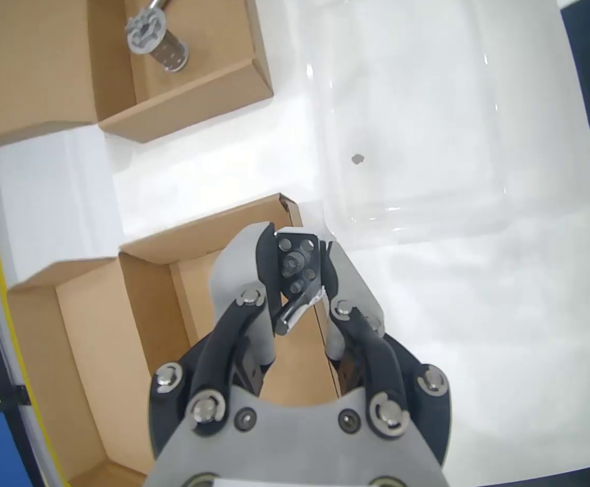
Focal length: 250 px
1. So how far away from us is the spot at (392,310) in this picture (inches)? Just the number.
11.2
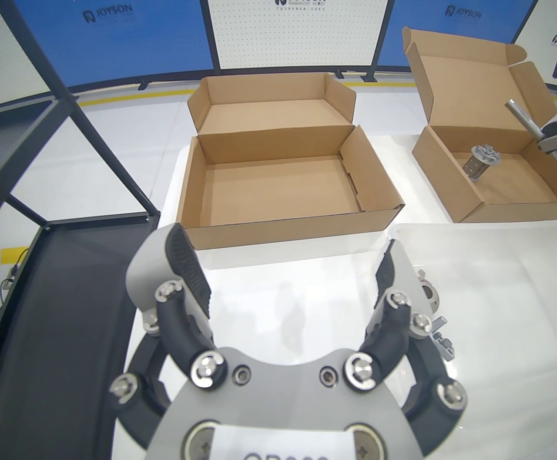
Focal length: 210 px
2. So how far away from us is the spot at (85,428) in this picture (inches)? Just the number.
11.0
